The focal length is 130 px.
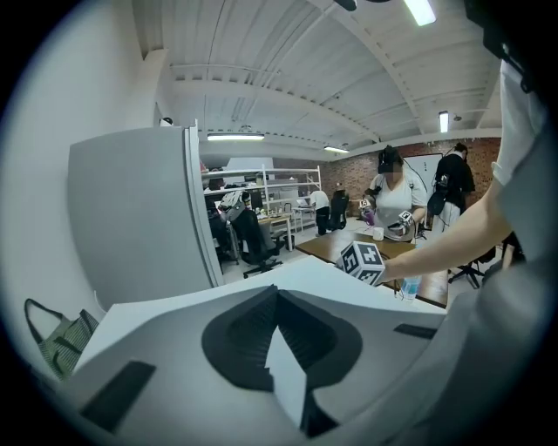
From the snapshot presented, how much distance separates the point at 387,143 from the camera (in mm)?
4337

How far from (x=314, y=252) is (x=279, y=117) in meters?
4.170

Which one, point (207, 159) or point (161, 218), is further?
point (207, 159)

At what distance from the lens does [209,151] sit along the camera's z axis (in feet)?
13.360

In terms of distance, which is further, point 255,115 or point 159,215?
point 255,115

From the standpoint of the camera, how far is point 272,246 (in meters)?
2.250

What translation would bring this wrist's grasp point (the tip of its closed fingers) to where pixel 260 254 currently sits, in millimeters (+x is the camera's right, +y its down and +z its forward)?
(-309, 498, 1902)

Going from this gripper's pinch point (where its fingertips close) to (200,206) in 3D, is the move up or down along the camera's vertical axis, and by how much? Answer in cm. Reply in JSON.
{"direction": "up", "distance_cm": 12.4}

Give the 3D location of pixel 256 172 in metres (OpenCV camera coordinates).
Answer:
(-0.841, -1.750, 4.682)

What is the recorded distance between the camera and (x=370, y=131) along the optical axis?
4.154 metres

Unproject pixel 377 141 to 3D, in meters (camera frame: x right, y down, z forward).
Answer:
(4.451, -3.551, 4.588)

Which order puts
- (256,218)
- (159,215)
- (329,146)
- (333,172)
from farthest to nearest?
(333,172), (329,146), (256,218), (159,215)

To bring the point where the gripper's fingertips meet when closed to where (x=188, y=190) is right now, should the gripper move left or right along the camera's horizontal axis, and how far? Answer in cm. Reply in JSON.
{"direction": "left", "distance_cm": 49.6}

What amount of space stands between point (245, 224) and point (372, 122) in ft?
17.930

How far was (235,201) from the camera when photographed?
1.763 metres

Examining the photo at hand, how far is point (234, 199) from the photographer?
1.809 meters

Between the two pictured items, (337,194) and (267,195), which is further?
(267,195)

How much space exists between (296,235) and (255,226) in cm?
302.4

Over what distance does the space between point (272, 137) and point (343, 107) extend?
9.028ft

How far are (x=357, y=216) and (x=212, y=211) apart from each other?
6542 millimetres

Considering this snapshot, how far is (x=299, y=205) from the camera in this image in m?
5.364

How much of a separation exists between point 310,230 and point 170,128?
204.29 inches

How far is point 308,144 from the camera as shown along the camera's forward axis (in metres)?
5.336

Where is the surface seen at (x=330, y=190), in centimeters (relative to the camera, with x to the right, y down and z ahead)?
(274.0, -160.6, 676.8)

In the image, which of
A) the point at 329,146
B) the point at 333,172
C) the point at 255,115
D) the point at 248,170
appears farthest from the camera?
the point at 333,172

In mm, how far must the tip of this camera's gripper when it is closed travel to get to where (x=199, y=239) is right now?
731

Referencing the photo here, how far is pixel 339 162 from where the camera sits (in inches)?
242.05
